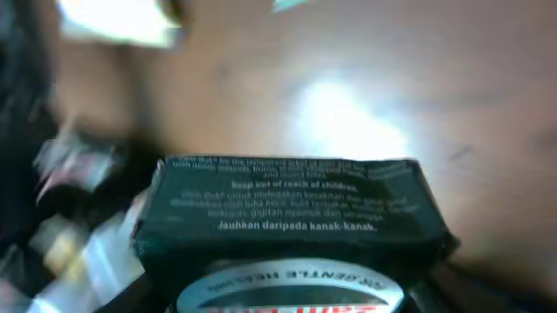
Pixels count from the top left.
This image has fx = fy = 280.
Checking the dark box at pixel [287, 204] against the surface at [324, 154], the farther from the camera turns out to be the surface at [324, 154].
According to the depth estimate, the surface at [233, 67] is 33 cm from the camera.
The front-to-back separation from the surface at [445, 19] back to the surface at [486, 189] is 5 cm.
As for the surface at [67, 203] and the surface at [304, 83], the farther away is the surface at [67, 203].
